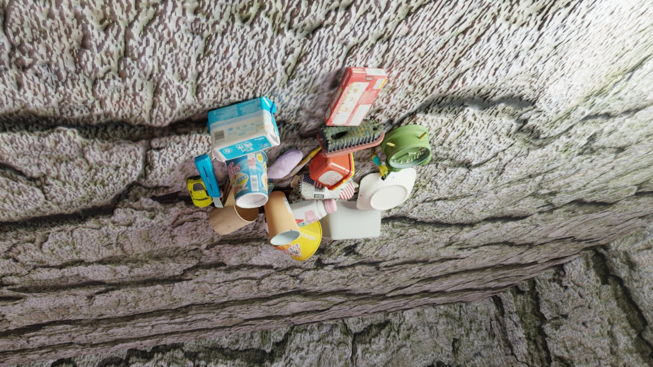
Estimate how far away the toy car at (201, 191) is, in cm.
111.3
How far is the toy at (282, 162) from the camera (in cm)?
107.6
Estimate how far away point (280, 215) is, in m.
1.148
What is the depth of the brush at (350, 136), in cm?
100.5
